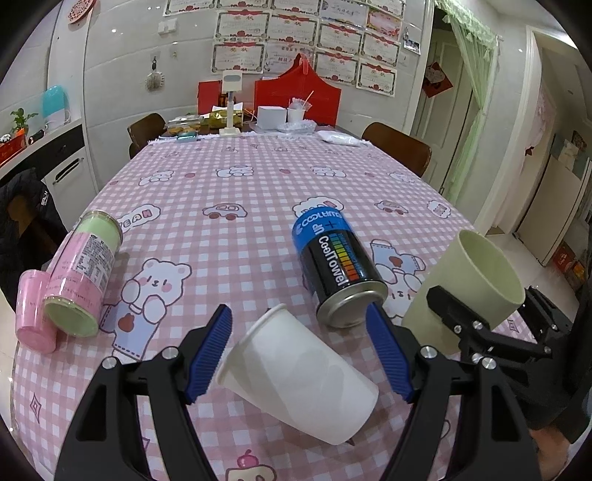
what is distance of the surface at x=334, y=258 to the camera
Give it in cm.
Somewhere near 18.6 cm.
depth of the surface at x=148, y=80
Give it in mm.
Depth: 762 mm.
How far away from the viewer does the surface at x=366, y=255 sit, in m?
0.196 m or so.
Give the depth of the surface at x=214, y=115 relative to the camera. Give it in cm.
Close to 72.1 cm.
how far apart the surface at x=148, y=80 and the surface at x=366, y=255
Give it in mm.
Around 1367 mm.
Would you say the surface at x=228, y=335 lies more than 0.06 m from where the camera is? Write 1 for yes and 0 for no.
1
